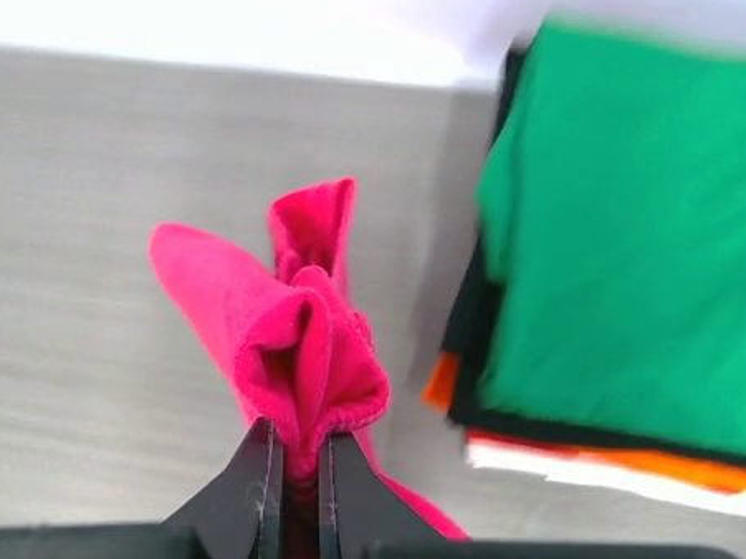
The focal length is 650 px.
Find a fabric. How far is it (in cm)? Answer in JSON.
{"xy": [662, 199], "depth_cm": 33.4}
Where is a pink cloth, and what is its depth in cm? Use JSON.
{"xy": [286, 336], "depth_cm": 12.9}
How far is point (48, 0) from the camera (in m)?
0.50
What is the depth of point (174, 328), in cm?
49.4
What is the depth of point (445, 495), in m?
0.45
